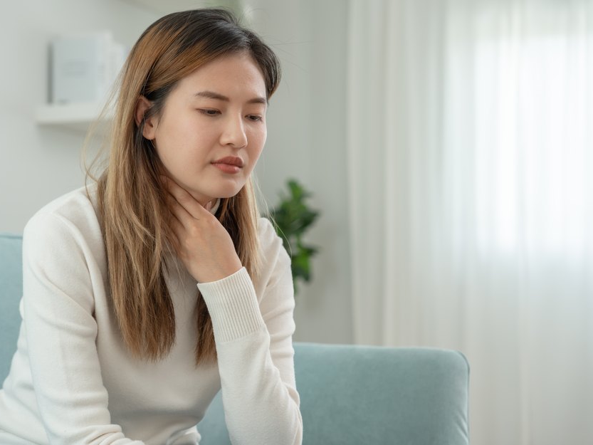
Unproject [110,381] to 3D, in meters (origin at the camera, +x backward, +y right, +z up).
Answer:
(-1.14, -0.31, -0.26)

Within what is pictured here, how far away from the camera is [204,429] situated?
1555mm

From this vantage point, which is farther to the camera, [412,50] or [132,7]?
[412,50]

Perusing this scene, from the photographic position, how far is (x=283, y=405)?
1.20m

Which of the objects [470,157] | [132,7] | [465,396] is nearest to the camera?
[465,396]

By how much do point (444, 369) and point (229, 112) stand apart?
0.73 m

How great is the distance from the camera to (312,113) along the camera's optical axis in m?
3.92

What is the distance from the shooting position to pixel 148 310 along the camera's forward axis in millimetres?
1147

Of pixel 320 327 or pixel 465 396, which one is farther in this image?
pixel 320 327

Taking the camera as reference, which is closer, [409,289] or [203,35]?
[203,35]

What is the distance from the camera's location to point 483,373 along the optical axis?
3.37 meters

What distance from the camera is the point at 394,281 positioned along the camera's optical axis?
3556 mm

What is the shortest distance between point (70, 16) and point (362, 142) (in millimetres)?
1685

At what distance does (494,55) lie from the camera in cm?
337

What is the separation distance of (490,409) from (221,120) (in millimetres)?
2665

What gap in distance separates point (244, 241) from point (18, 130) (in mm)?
1330

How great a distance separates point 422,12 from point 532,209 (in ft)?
3.74

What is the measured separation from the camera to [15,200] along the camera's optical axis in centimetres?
231

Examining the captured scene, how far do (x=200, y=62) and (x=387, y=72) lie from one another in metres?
2.59

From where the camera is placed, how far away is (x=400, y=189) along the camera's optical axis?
3.57 meters

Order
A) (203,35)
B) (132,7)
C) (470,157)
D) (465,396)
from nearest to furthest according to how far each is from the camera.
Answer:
1. (203,35)
2. (465,396)
3. (132,7)
4. (470,157)

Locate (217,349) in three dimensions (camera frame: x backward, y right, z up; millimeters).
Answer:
(-1177, -135, -218)

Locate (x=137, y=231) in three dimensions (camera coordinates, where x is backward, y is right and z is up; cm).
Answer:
(-113, -26, -2)
